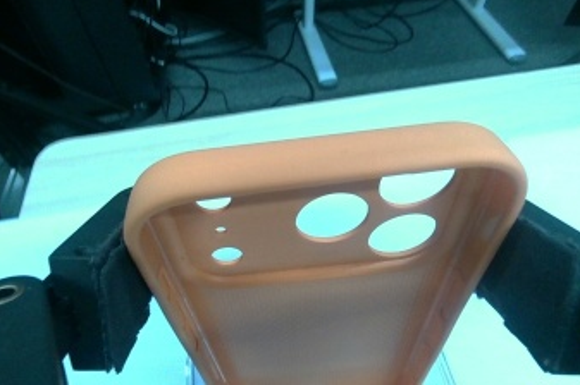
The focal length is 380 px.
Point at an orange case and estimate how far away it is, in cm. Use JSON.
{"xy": [324, 311], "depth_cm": 9.4}
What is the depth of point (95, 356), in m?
0.07
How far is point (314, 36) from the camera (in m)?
1.47
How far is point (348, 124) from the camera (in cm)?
35.0
